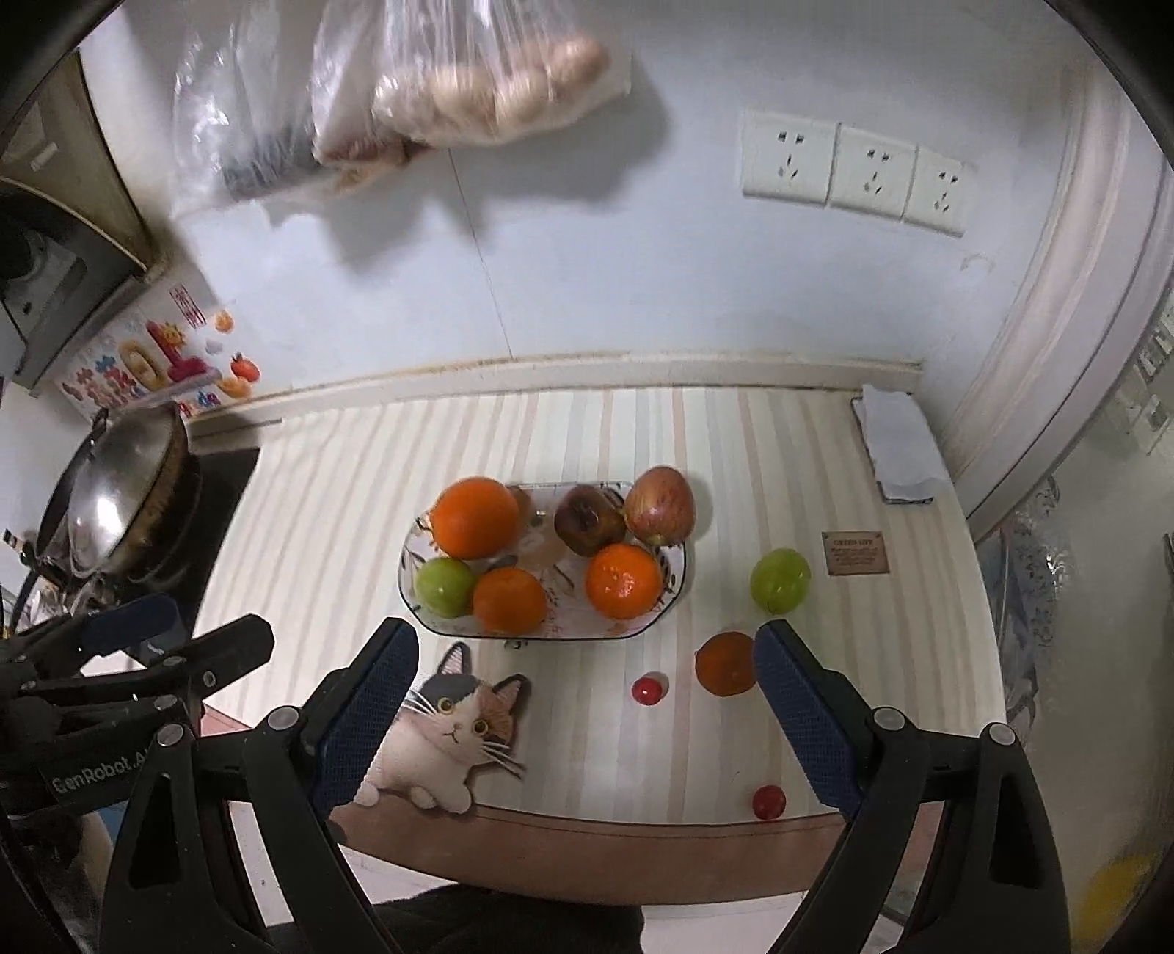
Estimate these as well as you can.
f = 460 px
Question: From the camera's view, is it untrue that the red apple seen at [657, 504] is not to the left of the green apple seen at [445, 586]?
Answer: No

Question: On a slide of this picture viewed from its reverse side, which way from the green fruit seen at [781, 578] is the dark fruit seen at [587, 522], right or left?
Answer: Right

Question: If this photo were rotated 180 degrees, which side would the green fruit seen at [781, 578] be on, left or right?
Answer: Left

